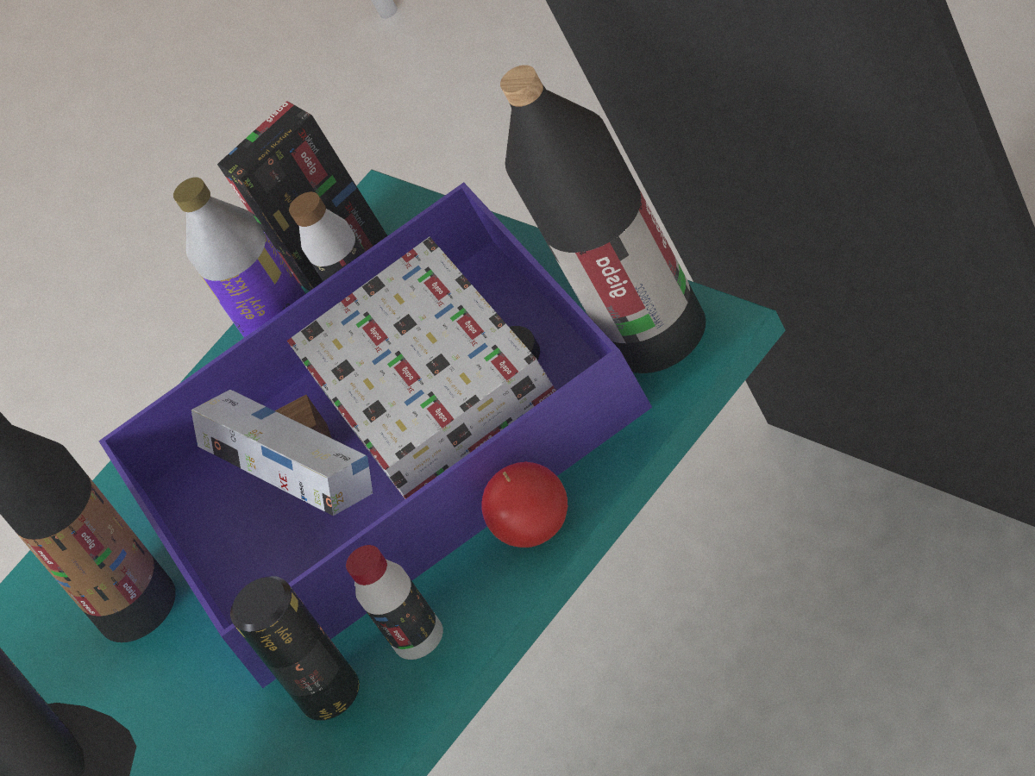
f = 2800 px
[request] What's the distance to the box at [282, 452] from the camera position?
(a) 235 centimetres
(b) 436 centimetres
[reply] (a)
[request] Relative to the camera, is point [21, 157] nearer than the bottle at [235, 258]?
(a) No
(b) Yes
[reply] (a)
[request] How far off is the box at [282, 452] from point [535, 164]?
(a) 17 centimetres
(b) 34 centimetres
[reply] (b)
